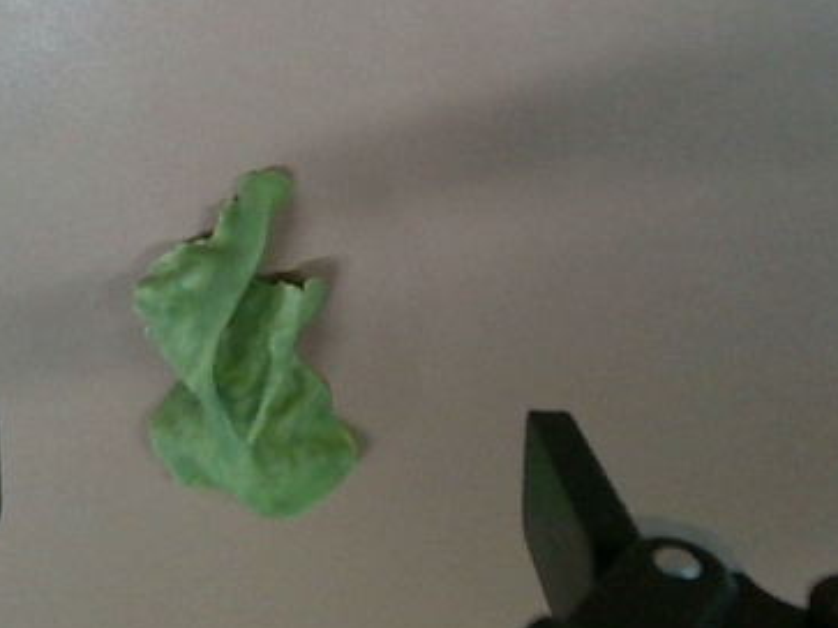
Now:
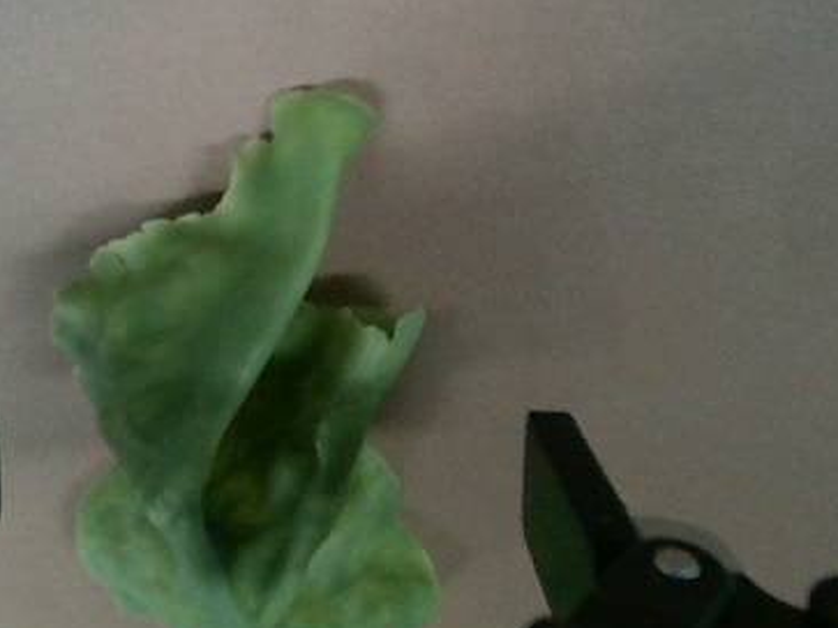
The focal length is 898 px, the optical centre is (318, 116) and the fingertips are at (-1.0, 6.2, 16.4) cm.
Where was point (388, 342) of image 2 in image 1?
[302, 293]
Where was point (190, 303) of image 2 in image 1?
[200, 282]
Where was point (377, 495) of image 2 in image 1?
[315, 396]
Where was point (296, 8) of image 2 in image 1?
[245, 133]
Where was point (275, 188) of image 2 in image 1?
[239, 222]
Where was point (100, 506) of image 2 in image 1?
[161, 412]
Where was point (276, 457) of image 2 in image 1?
[249, 359]
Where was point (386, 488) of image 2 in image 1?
[321, 394]
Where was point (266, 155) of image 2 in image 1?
[235, 207]
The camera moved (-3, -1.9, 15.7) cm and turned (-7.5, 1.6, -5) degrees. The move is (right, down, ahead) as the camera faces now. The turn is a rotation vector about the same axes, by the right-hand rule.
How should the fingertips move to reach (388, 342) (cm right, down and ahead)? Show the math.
Match in image 1: (302, 293)
Lens distortion: small
Corrected for the turn = (302, 293) rotated by (7.5, -1.6, 5) degrees = (267, 170)
Parallax in y = 170 - 342 = -172 px
Pixels from centre = 170 - 116 = 54 px
Depth = (focal length * move down - pixels from centre * move ahead) / parallax = (898 * (-1.9) - 54 * 15.7) / (-172) = (-1706.2 - 847.8) / (-172) = -2554 / (-172) = 14.8 cm
Right of the camera = (x - centre x) * depth / focal length = (388 - 318) * 14.8 / 898 = 1.2 cm
Down from the camera = (y - centre y) * depth / focal length = (342 - 116) * 14.8 / 898 = 3.7 cm
Offset = (right, down, depth) - fingertips = (1.2, 3.7, 14.8) - (-1.0, 6.2, 16.4) = (2.2, -2.5, -1.6) cm
Between the fingers? no
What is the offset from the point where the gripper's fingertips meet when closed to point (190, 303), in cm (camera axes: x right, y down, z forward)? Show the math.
Match in image 1: (200, 282)
Lens distortion: small
Corrected for the turn = (200, 282) rotated by (7.5, -1.6, 5) degrees = (167, 151)
Parallax in y = 151 - 303 = -152 px
Pixels from centre = 151 - 116 = 35 px
Depth = (focal length * move down - pixels from centre * move ahead) / parallax = (898 * (-1.9) - 35 * 15.7) / (-152) = (-1706.2 - 549.5) / (-152) = -2255.7 / (-152) = 14.8 cm
Right of the camera = (x - centre x) * depth / focal length = (190 - 318) * 14.8 / 898 = -2.1 cm
Down from the camera = (y - centre y) * depth / focal length = (303 - 116) * 14.8 / 898 = 3.1 cm
Offset = (right, down, depth) - fingertips = (-2.1, 3.1, 14.8) - (-1.0, 6.2, 16.4) = (-1.1, -3.1, -1.6) cm
Between the fingers? no
